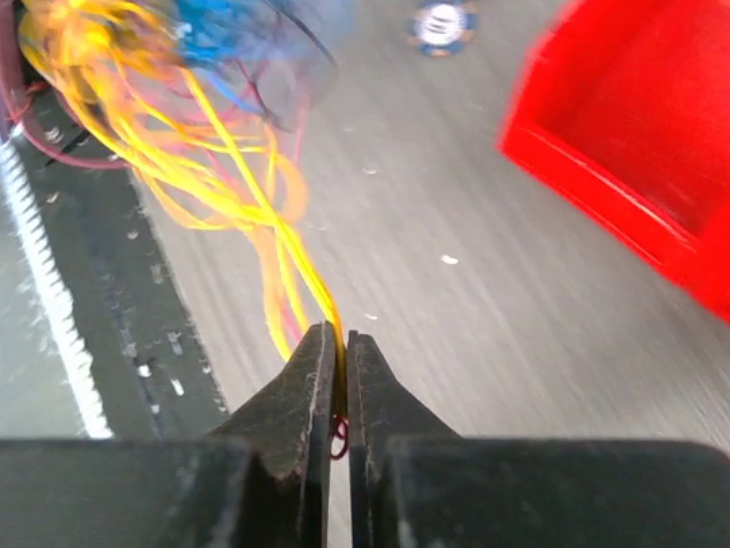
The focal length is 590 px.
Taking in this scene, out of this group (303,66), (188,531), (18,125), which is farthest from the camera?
(18,125)

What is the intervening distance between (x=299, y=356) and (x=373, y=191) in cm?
27.5

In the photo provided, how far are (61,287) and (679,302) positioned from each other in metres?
0.456

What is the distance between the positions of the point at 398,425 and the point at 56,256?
0.484 m

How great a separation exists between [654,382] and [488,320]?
94 millimetres

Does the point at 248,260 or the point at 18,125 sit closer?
the point at 248,260

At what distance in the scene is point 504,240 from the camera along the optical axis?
0.350 m

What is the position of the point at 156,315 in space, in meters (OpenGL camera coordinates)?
(-0.161, -0.032, -0.446)

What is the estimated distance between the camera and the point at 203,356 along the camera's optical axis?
42.7 cm

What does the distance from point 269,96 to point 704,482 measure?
0.423m

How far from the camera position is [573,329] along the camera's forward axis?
332mm

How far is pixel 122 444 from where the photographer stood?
0.034m

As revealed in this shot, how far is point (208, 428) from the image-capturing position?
419mm

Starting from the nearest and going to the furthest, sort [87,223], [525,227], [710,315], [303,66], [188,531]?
[188,531] < [710,315] < [525,227] < [303,66] < [87,223]

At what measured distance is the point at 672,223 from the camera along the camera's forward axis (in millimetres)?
278

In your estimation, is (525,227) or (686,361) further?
(525,227)

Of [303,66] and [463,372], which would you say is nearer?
[463,372]

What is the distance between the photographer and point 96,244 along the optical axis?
18.67 inches

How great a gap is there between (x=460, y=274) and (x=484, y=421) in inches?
3.50

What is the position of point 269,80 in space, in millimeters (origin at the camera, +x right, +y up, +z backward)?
(-70, 140, -424)

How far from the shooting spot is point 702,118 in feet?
1.031

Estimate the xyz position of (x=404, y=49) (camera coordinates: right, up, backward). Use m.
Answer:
(0.026, 0.147, -0.384)

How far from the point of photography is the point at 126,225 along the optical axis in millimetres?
464
